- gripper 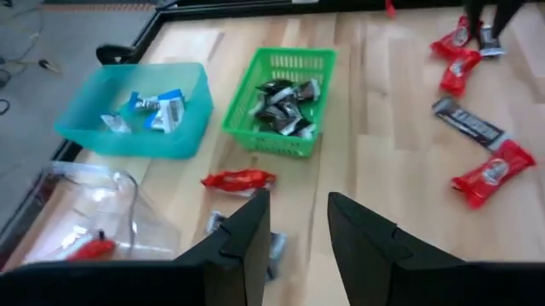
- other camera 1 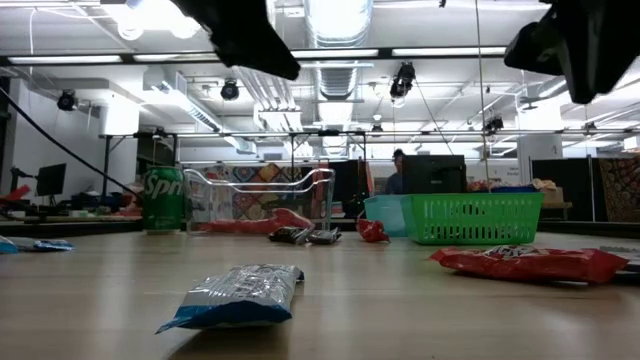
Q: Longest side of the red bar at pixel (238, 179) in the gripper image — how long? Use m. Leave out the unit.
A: 0.085
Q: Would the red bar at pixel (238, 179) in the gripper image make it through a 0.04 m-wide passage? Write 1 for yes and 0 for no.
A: 1
